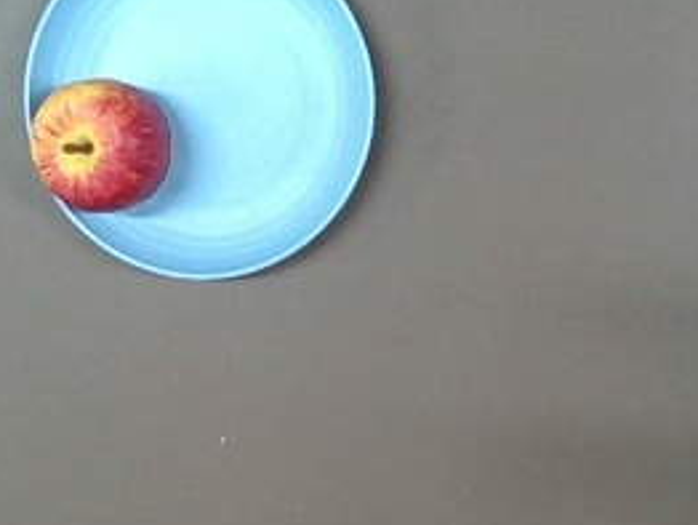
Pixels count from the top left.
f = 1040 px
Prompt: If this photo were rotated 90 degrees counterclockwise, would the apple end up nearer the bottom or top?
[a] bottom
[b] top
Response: a

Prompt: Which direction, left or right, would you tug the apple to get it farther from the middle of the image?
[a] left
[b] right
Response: a

